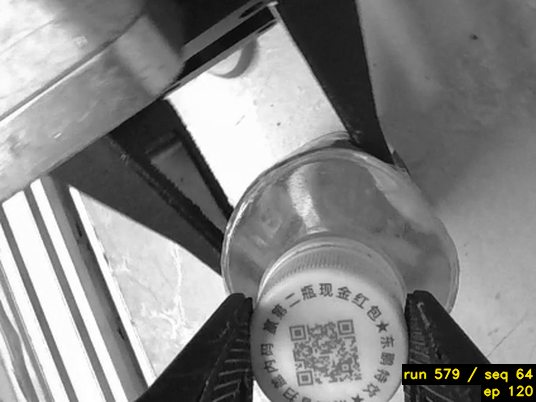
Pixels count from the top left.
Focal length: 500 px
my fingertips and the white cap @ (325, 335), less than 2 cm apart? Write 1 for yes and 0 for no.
1
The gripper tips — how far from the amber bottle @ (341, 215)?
3.6 cm from the fingertips.
